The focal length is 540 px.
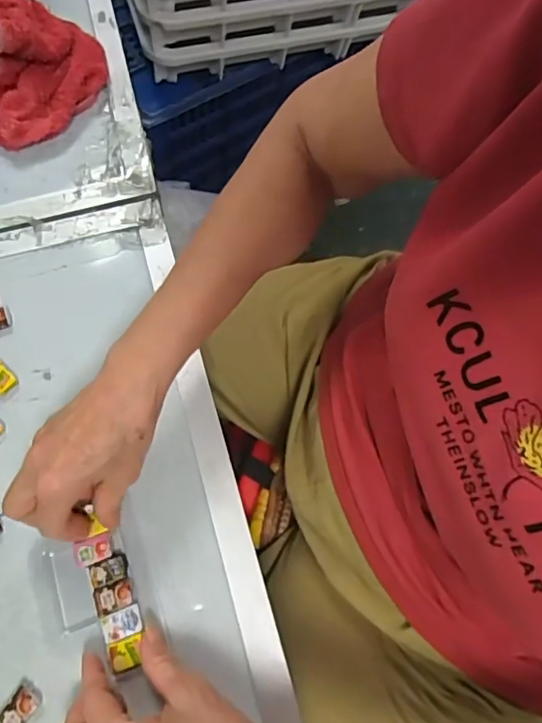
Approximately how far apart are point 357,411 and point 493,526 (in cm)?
15.1

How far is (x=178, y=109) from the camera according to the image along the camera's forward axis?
77.7 centimetres

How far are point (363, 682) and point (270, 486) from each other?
0.590 ft

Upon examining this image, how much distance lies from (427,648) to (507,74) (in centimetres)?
38.0

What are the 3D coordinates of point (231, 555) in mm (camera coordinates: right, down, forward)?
(-30, 135, 401)

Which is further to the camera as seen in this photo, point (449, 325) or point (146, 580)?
point (146, 580)

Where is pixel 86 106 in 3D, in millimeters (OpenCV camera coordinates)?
(-181, -251, 492)

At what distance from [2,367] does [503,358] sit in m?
0.36

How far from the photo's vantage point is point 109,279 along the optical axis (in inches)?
17.88

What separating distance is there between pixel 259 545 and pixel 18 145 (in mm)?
449

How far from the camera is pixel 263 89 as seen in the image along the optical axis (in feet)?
2.82

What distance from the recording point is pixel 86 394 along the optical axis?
336 millimetres

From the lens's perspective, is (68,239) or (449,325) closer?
(449,325)

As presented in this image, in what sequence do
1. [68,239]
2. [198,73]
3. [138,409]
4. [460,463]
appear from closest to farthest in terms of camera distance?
1. [460,463]
2. [138,409]
3. [68,239]
4. [198,73]

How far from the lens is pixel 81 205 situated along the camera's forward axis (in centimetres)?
46.7

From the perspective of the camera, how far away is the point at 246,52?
2.457 ft

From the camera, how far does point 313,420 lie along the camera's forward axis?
1.511 ft

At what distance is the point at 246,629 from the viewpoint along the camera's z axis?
0.39 m

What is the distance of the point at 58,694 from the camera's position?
368mm

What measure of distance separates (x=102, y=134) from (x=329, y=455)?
0.36 meters

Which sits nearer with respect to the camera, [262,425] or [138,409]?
[138,409]

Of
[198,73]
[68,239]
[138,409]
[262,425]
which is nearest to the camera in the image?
[138,409]

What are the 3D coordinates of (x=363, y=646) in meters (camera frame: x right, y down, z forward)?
(0.070, 0.223, 0.469)
